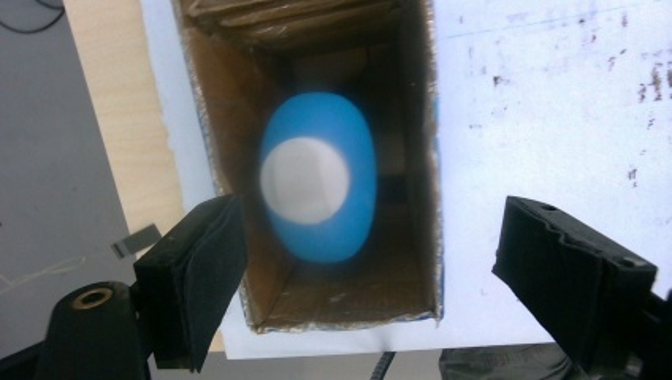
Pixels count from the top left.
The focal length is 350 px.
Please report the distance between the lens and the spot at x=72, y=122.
Looking through the camera, the spot at x=72, y=122 is about 102.8 centimetres away.
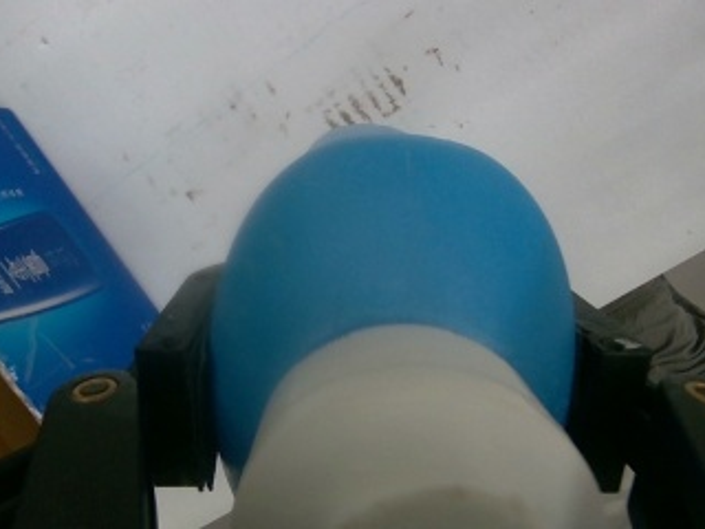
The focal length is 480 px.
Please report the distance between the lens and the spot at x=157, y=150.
Looking through the camera, the spot at x=157, y=150 is about 36.3 centimetres away.
